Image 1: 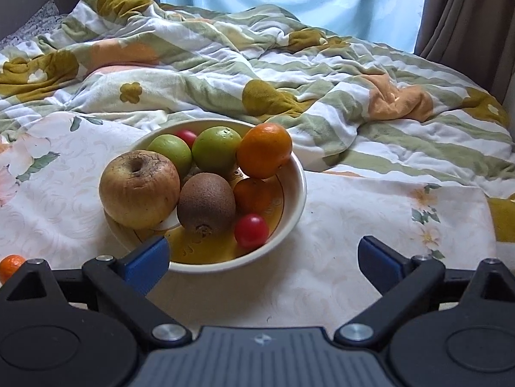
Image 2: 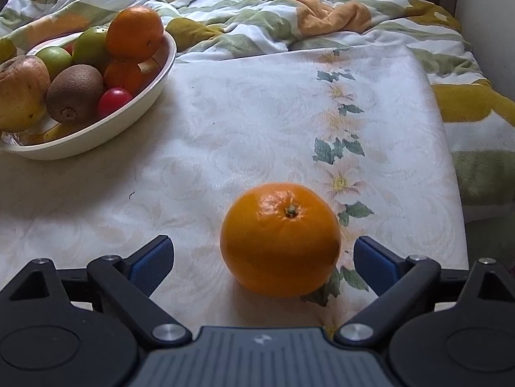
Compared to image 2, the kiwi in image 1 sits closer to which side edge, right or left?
right
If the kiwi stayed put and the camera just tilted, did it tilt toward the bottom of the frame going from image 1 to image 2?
yes
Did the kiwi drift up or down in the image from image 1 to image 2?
up
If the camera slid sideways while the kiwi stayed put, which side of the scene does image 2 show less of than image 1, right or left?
left
